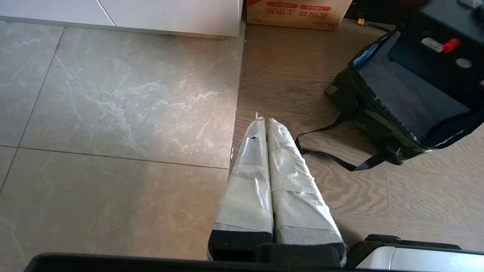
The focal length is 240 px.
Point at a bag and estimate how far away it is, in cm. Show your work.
Location: (414, 120)
Edges: (334, 78), (420, 154)
Span in pixels = √((420 − 334)² + (154 − 78)²) = 115 px
Real span ≈ 27.7 cm
Distance from the camera = focal length × real span / span in pixels = 240 × 27.7 / 115 = 57.8 cm
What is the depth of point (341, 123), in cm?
65.6
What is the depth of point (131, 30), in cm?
79.4
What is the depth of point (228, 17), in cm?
60.5
